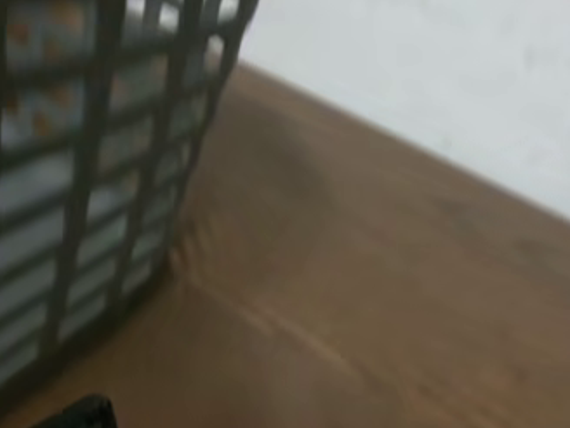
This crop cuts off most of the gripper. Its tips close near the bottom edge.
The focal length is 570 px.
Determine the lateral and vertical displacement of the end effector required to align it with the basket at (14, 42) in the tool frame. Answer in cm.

left: 7.2 cm / up: 5.4 cm

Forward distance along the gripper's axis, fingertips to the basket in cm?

~5.8 cm

